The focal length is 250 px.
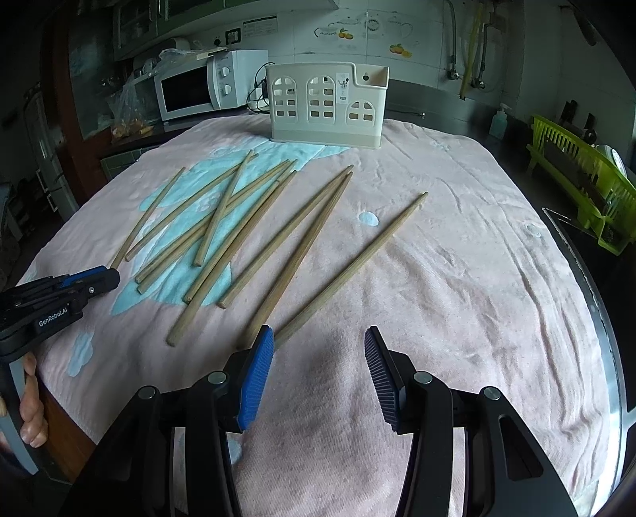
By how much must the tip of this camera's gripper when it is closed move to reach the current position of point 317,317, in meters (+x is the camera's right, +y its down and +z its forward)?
(-0.001, -0.006, 0.024)

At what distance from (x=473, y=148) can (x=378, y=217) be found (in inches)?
16.48

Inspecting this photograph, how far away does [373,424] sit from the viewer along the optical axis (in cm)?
10.7

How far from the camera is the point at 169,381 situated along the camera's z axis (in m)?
0.119

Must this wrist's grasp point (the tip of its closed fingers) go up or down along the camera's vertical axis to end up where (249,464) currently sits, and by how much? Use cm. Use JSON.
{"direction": "down", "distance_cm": 6.2}

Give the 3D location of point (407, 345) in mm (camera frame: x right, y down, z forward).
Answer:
(55, 46, 138)

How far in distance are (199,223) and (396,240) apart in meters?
0.187

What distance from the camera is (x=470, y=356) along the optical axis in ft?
0.423

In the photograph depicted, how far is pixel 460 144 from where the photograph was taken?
43.0 cm

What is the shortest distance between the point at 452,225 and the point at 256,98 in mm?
859

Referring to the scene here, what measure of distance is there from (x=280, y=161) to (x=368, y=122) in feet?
0.500

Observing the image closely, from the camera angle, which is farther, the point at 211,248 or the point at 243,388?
the point at 211,248

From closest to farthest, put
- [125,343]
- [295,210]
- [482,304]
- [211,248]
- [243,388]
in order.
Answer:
[243,388], [125,343], [482,304], [211,248], [295,210]

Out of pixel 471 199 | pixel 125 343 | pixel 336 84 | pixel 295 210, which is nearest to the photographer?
pixel 125 343

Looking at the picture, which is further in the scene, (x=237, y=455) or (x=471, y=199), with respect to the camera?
(x=471, y=199)

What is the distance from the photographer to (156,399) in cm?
6.0

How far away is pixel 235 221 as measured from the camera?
22.5 centimetres

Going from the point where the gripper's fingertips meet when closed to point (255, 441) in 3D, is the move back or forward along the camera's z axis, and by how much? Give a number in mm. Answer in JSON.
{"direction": "back", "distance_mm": 28}

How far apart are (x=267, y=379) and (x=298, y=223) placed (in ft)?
0.459

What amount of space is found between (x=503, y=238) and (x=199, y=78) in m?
1.053

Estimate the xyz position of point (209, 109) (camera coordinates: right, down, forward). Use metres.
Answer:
(-0.422, -0.630, 0.742)

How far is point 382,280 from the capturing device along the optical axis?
0.573ft

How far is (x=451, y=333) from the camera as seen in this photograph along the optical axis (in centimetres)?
14.2

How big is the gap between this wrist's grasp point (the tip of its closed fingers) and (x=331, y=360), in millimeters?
17

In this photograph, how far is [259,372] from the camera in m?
0.095

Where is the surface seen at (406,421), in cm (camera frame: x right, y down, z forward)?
(2.8, 4.8, 6.3)
